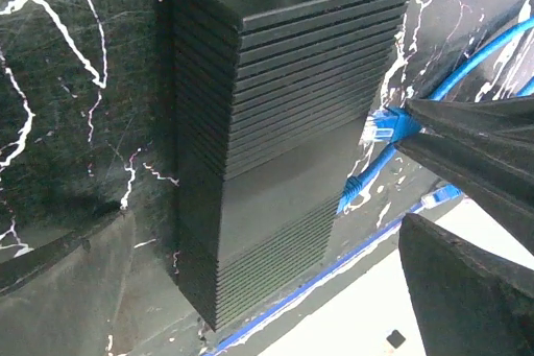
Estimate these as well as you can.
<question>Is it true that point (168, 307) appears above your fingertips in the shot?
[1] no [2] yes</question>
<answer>[1]</answer>
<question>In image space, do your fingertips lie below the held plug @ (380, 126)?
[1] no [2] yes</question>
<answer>[2]</answer>
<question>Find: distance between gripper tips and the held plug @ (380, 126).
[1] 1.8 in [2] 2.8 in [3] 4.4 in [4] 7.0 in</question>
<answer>[2]</answer>
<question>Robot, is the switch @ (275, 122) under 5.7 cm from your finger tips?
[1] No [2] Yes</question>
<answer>[2]</answer>
